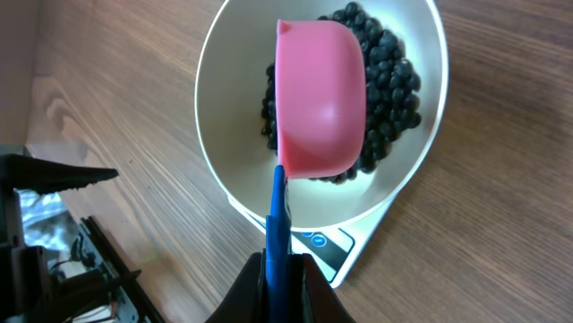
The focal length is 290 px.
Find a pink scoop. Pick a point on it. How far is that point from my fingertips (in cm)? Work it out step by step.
Where the fingertips would meet: pixel (282, 267), depth: about 9.5 cm
Pink scoop: pixel (319, 70), depth: about 12.0 cm
Ahead = object depth - fingertip depth = 12.0 - 9.5 = 2.5 cm
Right of the fingertips: about 1.5 cm
Down from the fingertips: about -7.2 cm
Straight-line distance = sqrt(ahead^2 + right^2 + down^2) = sqrt(2.5^2 + 1.5^2 + (-7.2)^2) = 7.8 cm
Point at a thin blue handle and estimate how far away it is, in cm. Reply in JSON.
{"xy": [279, 218], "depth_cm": 7.9}
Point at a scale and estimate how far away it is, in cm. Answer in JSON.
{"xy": [335, 245], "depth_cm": 25.1}
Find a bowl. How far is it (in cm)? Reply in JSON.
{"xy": [327, 205], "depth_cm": 20.1}
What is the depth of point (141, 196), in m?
0.456
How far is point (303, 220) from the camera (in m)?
0.184
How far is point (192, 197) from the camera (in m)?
0.387
